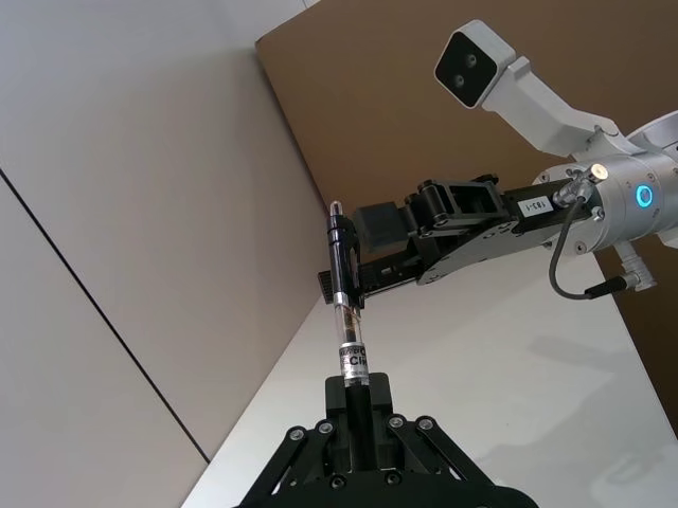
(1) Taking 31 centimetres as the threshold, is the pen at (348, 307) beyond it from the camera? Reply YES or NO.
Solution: NO
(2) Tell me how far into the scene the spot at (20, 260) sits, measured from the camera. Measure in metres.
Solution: 0.434 metres or so.
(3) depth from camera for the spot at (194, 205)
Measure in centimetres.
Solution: I'd say 66.2 centimetres.
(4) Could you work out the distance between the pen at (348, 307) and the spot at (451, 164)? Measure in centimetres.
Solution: Approximately 67.8 centimetres.
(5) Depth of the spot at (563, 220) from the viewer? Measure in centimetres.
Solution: About 23.1 centimetres.
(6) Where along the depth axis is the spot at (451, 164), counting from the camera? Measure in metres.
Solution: 0.791 metres.
